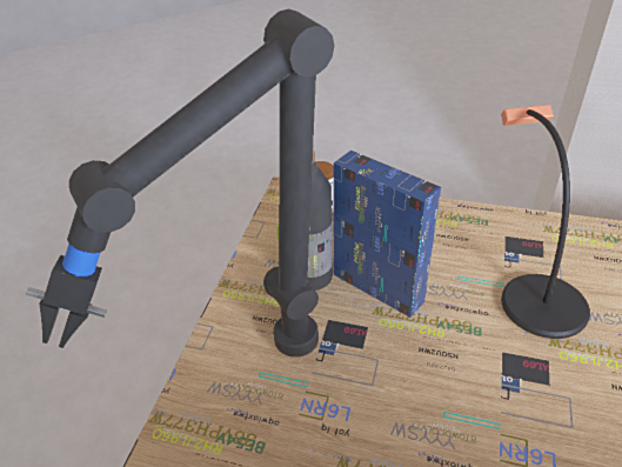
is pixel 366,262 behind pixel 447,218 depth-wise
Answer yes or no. no
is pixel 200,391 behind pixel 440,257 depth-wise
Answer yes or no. no
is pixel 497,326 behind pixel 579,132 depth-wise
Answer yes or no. no
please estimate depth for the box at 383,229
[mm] 1056 millimeters
